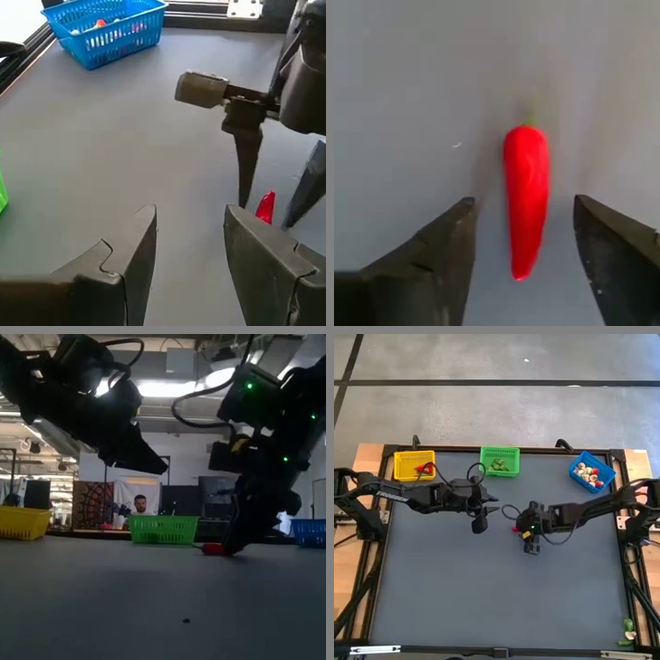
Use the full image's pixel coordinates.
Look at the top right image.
(1) What is the current distance between the fingertips and the small glossy red plastic chilli seen at (526,199) in m? Format: JSON
Solution: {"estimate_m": 0.007}
